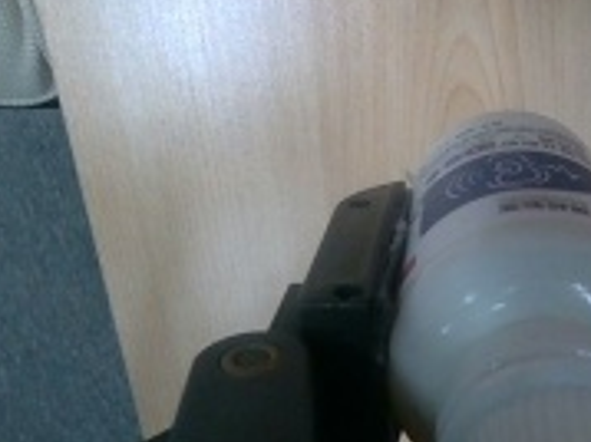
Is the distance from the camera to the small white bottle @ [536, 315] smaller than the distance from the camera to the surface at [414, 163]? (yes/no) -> yes
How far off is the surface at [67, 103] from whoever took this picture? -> approx. 24.1 centimeters
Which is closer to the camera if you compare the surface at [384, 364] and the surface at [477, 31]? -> the surface at [384, 364]
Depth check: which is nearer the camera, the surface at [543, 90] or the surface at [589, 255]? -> the surface at [589, 255]
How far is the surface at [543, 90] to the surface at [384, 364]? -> approx. 16.4 centimeters
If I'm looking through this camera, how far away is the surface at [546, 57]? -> approx. 21.2 centimeters
